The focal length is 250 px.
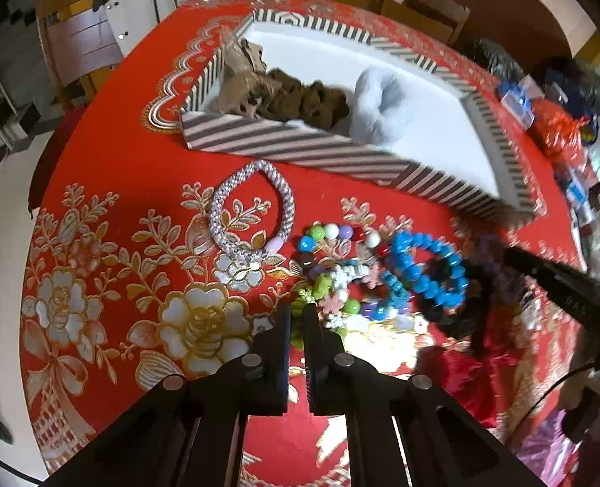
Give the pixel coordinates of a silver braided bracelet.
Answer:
(253, 213)

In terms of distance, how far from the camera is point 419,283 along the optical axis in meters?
0.14

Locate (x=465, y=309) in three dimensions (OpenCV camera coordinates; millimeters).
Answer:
(126, 49, 157)

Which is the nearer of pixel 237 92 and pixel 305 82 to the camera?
pixel 237 92

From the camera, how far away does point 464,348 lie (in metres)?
0.15

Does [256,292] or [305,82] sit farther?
[305,82]

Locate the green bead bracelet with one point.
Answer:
(314,290)

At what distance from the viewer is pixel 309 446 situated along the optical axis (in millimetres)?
108

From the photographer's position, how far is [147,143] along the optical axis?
0.15 m

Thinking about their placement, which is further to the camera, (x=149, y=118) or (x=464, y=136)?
(x=464, y=136)

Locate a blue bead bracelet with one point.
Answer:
(432, 271)

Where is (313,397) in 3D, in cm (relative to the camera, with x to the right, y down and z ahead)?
(0.5, 4.8, 6.8)

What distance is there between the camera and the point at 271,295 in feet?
0.44

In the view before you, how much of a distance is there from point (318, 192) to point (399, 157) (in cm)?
5.8

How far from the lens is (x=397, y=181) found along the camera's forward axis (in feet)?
0.55

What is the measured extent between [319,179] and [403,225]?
0.225 feet

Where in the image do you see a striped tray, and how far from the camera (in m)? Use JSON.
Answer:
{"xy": [297, 148], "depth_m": 0.148}

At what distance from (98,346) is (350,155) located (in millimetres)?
191

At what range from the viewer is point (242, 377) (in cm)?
7.0

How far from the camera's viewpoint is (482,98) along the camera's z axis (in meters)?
0.25

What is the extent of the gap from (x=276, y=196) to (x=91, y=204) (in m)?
0.13
